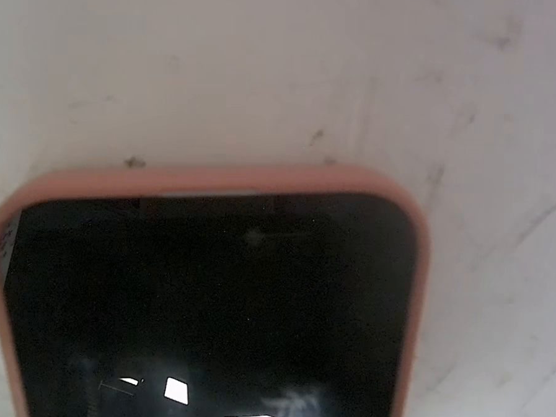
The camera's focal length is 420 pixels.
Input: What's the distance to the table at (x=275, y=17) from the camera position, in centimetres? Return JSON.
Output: {"result_cm": 6.9}
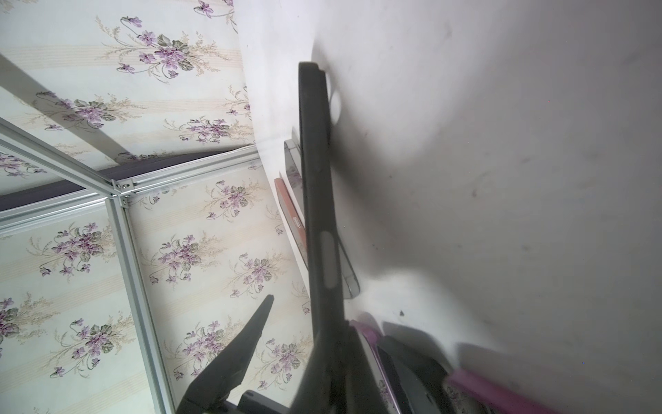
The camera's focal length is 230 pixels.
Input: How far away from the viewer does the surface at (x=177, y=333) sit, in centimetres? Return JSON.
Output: {"result_cm": 59.6}
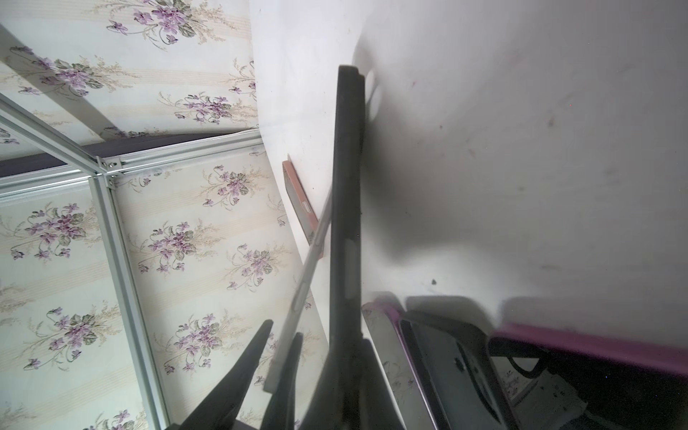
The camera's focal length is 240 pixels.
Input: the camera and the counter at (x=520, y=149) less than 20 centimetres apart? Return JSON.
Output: {"result": true}
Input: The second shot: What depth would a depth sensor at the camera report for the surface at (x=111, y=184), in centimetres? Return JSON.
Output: {"result_cm": 57.7}
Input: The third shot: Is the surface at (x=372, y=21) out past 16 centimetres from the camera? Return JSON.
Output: {"result": false}
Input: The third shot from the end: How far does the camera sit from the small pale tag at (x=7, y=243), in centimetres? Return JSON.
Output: {"result_cm": 6.2}
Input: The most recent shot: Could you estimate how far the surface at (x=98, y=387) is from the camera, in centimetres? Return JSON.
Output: {"result_cm": 52.1}
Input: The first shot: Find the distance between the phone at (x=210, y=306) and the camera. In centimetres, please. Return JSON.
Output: {"result_cm": 7.0}
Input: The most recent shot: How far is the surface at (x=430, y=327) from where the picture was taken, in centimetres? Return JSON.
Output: {"result_cm": 12.3}
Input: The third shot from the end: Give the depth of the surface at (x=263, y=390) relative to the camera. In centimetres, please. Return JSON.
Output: {"result_cm": 7.7}
